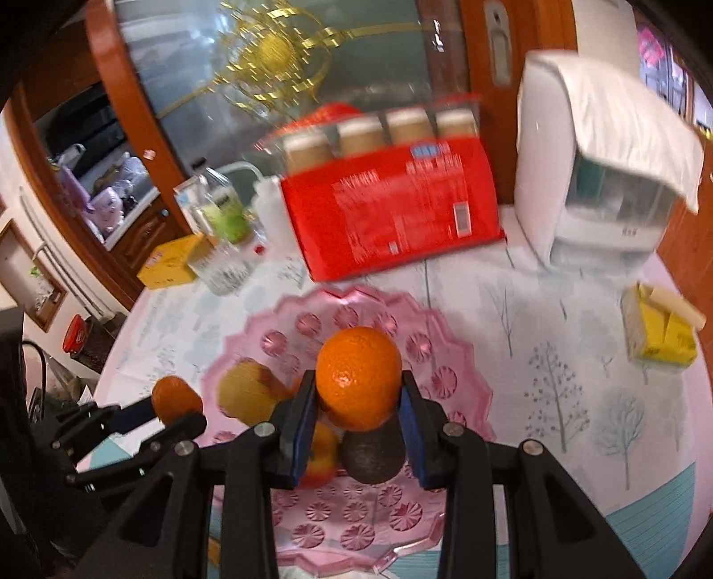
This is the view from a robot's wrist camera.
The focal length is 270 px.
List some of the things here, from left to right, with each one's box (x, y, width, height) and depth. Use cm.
yellow box: [137, 234, 76, 55], 45.9 cm
clear plastic container: [188, 240, 66, 56], 40.6 cm
clear plastic bottle: [192, 158, 61, 86], 42.5 cm
pink fruit plate: [198, 286, 296, 290], 17.6 cm
red plastic package: [282, 137, 222, 144], 31.5 cm
dark green avocado: [340, 413, 66, 72], 19.3 cm

